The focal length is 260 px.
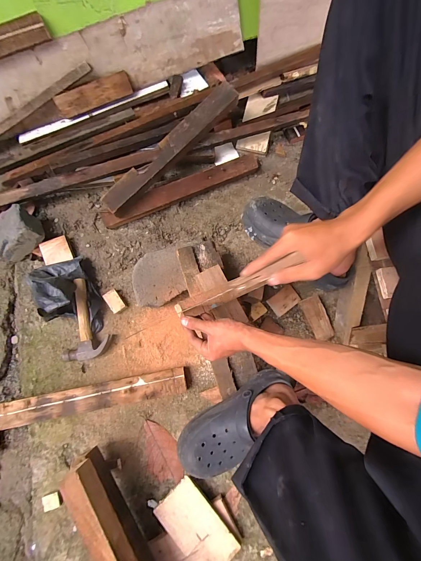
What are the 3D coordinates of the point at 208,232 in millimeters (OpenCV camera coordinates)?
(-6, -148, 796)

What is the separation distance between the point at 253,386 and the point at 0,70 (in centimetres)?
106.1

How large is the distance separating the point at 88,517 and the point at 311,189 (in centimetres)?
73.5

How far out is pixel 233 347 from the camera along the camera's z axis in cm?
44.1

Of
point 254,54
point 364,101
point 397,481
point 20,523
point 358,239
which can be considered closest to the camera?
point 397,481

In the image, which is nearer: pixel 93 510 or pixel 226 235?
pixel 93 510

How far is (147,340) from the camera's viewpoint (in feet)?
2.280

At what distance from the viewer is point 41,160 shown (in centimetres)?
72.7

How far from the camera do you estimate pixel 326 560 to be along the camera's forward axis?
0.230 m

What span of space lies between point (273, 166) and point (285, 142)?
0.098m

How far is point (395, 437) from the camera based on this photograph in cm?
24.4

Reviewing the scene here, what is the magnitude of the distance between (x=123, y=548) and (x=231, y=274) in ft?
2.050

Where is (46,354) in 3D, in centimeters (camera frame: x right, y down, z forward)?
(-43.5, 19.6, 68.7)

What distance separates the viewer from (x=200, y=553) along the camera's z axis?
56.6cm

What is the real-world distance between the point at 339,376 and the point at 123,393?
1.660 feet

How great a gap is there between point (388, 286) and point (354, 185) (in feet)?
0.634

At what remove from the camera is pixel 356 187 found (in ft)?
1.425

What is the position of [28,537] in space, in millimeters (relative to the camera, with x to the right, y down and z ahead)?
(-420, 595, 597)

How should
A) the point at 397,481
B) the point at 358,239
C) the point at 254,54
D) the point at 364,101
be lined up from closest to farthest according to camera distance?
the point at 397,481, the point at 358,239, the point at 364,101, the point at 254,54

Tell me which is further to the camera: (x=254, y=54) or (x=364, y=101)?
(x=254, y=54)

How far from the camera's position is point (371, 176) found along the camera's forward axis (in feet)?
1.380

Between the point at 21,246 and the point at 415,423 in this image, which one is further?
the point at 21,246

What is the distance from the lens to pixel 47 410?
603mm
